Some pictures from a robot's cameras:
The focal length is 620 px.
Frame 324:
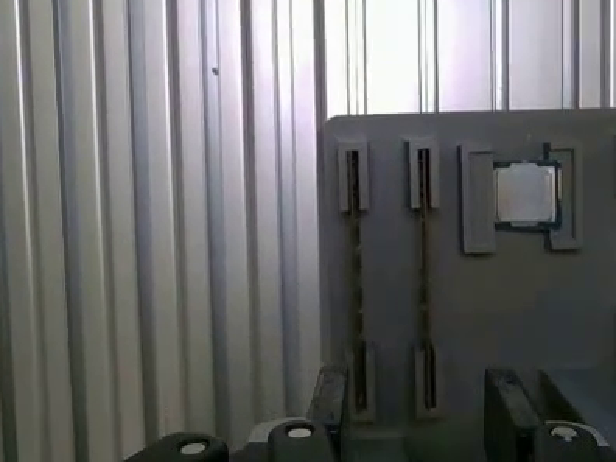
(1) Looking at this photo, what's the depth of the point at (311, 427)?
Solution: 0.117m
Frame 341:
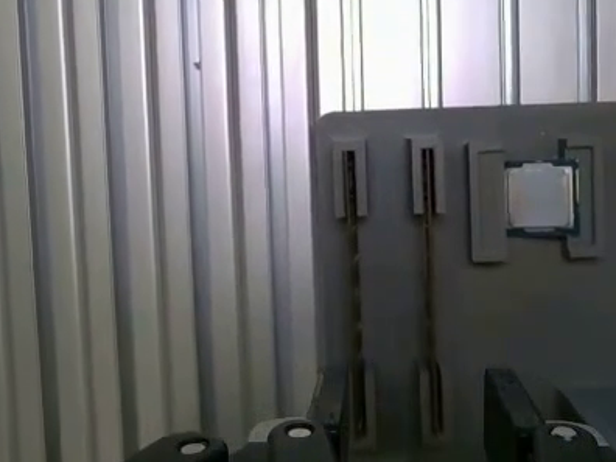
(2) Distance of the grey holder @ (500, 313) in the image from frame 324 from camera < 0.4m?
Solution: yep
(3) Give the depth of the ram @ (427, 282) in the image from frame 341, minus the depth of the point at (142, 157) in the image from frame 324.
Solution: -0.046m
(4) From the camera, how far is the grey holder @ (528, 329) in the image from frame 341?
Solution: 0.299m
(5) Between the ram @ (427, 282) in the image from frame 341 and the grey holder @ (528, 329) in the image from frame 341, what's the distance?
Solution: 0.057m
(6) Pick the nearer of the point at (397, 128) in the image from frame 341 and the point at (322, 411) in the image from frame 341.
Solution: the point at (322, 411) in the image from frame 341
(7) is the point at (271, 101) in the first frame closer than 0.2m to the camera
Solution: nope
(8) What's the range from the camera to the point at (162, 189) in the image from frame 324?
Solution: 0.346m
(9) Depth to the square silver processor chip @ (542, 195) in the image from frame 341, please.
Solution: 0.283m
